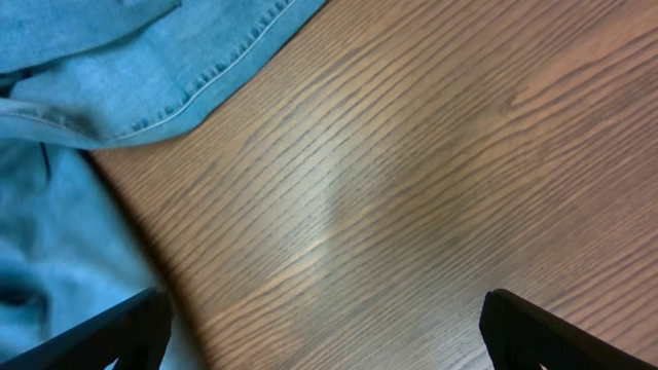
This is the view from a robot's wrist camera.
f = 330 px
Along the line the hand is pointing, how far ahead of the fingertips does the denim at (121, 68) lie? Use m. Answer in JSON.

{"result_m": 0.271}

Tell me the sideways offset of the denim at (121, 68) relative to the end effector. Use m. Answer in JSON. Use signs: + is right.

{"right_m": -0.204}

